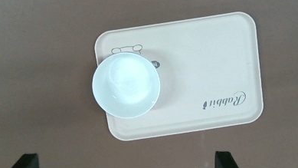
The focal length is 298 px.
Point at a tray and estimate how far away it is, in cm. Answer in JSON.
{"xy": [221, 65], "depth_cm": 57.2}
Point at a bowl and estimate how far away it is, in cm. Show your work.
Position in the image: (125, 85)
Edges: (92, 85), (159, 85)
Span in pixels = 159 - 92 = 67 px
Actual span ~ 12.0 cm
Distance = focal length * actual span / span in pixels = 298 * 12.0 / 67 = 53.4 cm
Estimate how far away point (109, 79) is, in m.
0.56
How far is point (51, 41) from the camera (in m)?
0.56
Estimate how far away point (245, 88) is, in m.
0.58
